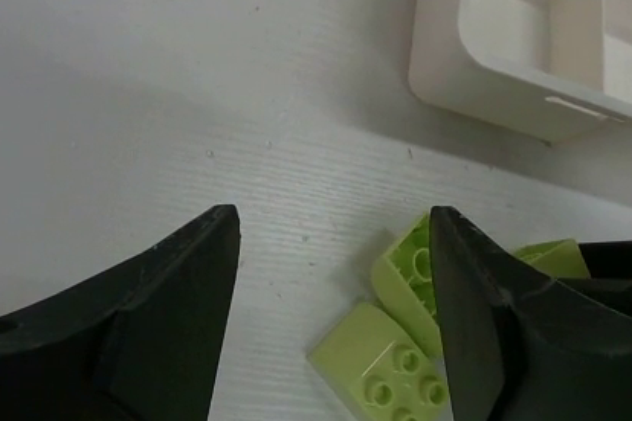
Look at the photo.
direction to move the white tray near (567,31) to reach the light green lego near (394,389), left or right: left
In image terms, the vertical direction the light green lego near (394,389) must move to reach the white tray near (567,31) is up.
